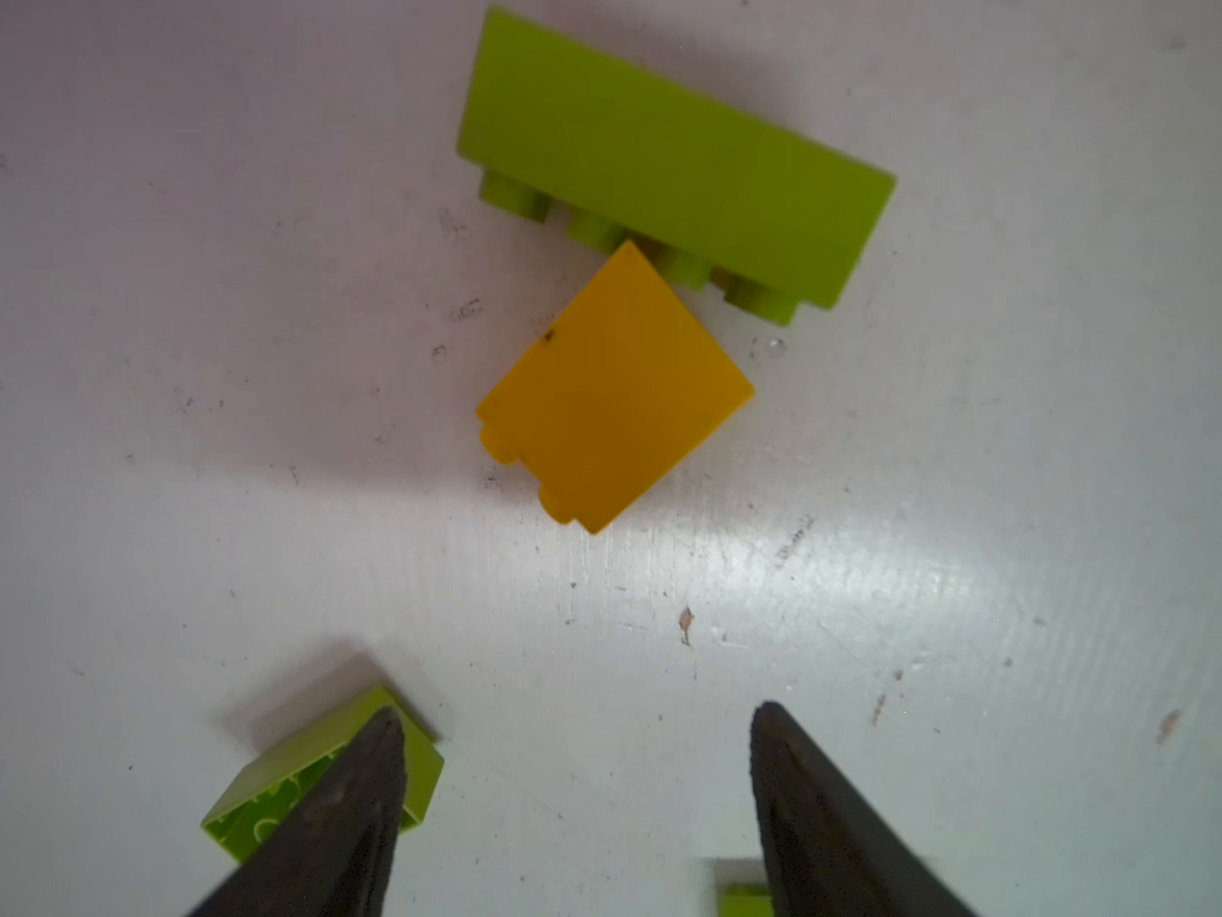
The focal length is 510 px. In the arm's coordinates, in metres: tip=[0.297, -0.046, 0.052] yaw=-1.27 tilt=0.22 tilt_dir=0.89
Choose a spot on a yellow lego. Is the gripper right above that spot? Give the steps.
Yellow lego: pixel (624, 387)
Going straight down, the gripper lands at: (586, 601)
Gap right in the image ≈ 0.008 m
Gap up in the image ≈ 0.060 m
Image right, in the arm's axes = (cos(yaw), sin(yaw)) = (cos(-1.27), sin(-1.27)) = (0.296, -0.955)
Image up, in the arm's axes = (-sin(yaw), cos(yaw)) = (0.955, 0.296)
Move = gap right × image right + gap up × image up = 0.008 × (0.296, -0.955) + 0.060 × (0.955, 0.296) = (0.060, 0.010) m
New position = tip + move = (0.297, -0.046) + (0.060, 0.010) = (0.357, -0.036) m
Distance to move = √(0.060² + 0.010²) = 0.061 m
Lined up (within 0.02 m)? 0.061 ≥ 0.02, so no
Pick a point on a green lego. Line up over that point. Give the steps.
Green lego: pixel (583, 131)
Going straight down, the gripper lands at: (586, 601)
Gap right in the image ≈ 0.002 m
Gap up in the image ≈ 0.097 m
Image right, in the arm's axes = (cos(yaw), sin(yaw)) = (cos(-1.27), sin(-1.27)) = (0.296, -0.955)
Image up, in the arm's axes = (-sin(yaw), cos(yaw)) = (0.955, 0.296)
Move = gap right × image right + gap up × image up = 0.002 × (0.296, -0.955) + 0.097 × (0.955, 0.296) = (0.093, 0.027) m
New position = tip + move = (0.297, -0.046) + (0.093, 0.027) = (0.390, -0.019) m
Distance to move = √(0.093² + 0.027²) = 0.097 m
Already lined up (within 0.02 m)? 0.097 ≥ 0.02, so no
